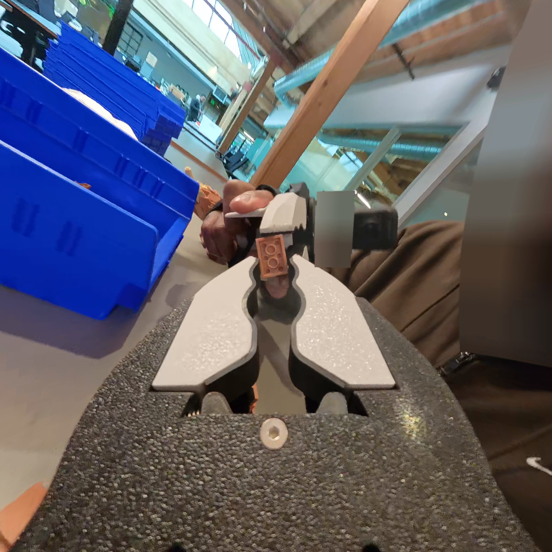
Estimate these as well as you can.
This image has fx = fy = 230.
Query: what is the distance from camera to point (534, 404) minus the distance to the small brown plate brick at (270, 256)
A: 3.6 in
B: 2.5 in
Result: B: 2.5 in
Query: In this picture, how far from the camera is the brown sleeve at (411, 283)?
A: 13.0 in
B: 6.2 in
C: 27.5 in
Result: A: 13.0 in
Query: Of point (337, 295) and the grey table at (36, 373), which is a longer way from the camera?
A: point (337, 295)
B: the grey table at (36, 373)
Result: B: the grey table at (36, 373)
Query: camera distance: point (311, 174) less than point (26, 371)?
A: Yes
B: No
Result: B: No
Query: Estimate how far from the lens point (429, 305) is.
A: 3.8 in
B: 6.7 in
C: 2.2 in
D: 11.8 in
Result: D: 11.8 in
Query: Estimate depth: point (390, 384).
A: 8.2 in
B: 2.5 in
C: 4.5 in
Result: B: 2.5 in
